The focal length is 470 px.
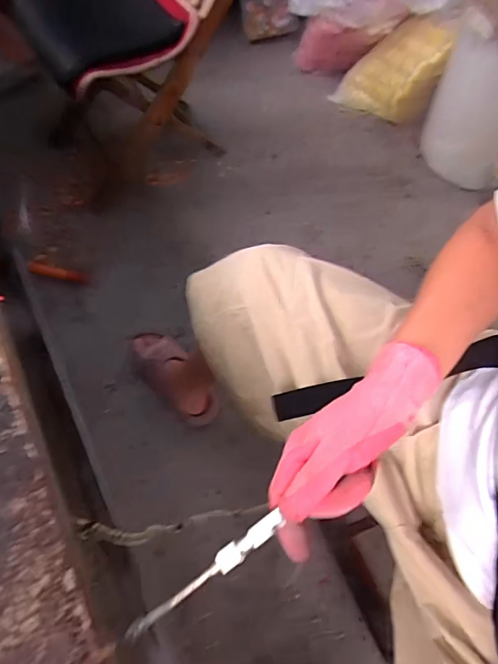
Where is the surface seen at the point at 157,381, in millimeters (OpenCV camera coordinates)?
(-205, 112, 1058)

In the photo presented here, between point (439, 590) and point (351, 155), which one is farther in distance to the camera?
point (351, 155)

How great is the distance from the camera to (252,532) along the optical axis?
32.1 cm

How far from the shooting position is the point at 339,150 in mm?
1376

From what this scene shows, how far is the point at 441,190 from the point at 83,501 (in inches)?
46.17

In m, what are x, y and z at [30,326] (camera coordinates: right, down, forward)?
(-0.445, -0.012, 0.964)

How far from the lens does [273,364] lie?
1.959 feet

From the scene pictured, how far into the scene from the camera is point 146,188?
4.081 ft

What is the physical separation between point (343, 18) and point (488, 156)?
538 millimetres

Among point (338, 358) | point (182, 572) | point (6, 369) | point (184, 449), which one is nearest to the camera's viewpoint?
point (6, 369)

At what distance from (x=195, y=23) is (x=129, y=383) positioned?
76.6 cm

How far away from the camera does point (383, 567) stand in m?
0.779

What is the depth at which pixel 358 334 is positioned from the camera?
554 mm

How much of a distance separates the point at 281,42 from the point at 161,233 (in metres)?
0.833

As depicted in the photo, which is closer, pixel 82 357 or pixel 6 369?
pixel 6 369

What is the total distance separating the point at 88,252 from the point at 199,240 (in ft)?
0.936

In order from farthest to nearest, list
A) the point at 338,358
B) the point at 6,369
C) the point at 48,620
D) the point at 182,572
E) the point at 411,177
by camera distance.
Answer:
the point at 411,177 > the point at 182,572 > the point at 338,358 > the point at 6,369 > the point at 48,620

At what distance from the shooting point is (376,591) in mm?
765

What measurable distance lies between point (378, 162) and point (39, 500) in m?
1.281

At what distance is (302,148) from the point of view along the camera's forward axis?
1412mm

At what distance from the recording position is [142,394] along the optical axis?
1.029 metres

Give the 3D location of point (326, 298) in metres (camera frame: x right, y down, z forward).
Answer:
(0.097, -0.041, 0.581)
